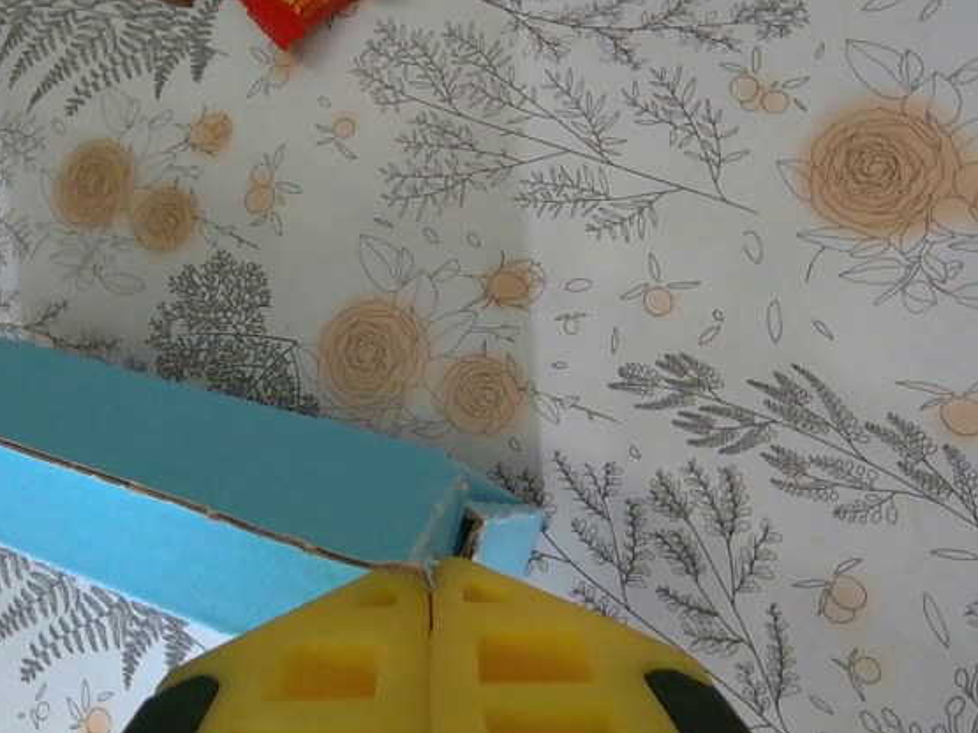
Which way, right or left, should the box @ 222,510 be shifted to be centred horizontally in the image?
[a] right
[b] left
a
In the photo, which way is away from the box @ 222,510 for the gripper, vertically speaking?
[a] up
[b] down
b
